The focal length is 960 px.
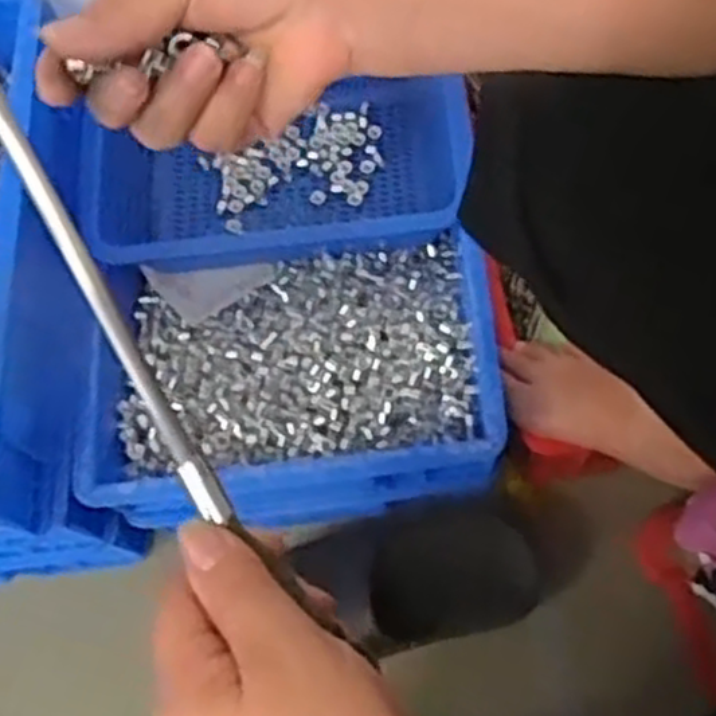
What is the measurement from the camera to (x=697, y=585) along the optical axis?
64.9 cm

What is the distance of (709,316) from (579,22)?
19.3cm

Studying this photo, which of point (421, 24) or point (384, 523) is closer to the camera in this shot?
point (421, 24)

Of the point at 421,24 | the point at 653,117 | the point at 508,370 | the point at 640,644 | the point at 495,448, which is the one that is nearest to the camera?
the point at 421,24

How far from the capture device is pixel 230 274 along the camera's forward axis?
82.4cm

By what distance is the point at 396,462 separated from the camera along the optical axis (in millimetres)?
692

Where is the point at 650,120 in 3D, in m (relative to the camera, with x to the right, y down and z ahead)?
(0.147, -0.119, 0.461)

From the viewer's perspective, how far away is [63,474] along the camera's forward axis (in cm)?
71.7

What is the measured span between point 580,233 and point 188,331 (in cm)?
40.2

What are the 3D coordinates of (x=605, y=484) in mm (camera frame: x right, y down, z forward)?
(229, 115, 885)

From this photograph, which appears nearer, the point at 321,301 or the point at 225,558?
the point at 225,558

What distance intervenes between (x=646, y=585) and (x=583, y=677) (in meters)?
0.097

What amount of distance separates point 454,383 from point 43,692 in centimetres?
44.5

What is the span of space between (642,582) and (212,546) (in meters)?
0.591

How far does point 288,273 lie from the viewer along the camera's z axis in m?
0.819

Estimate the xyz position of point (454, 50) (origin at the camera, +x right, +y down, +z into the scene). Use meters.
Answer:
(0.040, -0.126, 0.380)

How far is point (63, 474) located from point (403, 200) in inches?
13.70

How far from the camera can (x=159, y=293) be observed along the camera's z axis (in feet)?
2.693

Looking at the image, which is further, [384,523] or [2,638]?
[2,638]

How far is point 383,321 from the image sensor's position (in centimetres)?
77.4

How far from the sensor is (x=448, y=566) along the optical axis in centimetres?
80.4

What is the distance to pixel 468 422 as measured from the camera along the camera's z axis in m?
0.733

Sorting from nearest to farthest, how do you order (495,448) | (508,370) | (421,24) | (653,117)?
(421,24), (653,117), (495,448), (508,370)
